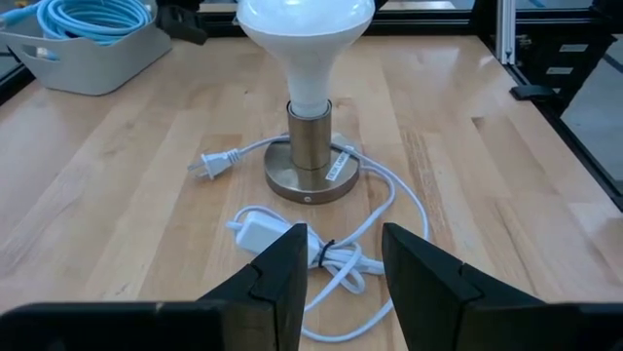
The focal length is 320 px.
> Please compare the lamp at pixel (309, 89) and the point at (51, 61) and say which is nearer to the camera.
the lamp at pixel (309, 89)
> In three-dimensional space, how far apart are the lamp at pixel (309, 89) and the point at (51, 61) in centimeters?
about 38.6 cm
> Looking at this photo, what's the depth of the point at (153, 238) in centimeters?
about 28.0 cm
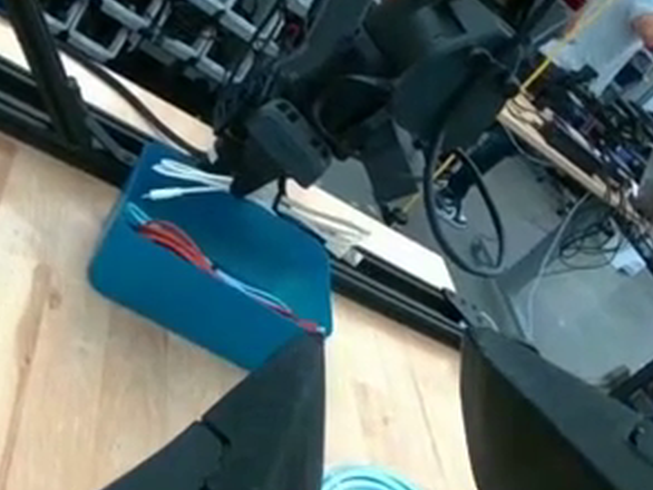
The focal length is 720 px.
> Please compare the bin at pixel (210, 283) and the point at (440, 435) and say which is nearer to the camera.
the bin at pixel (210, 283)
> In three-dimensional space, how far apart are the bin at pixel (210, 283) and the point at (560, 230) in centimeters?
about 292.6 cm
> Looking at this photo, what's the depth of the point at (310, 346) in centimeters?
about 10.0 cm
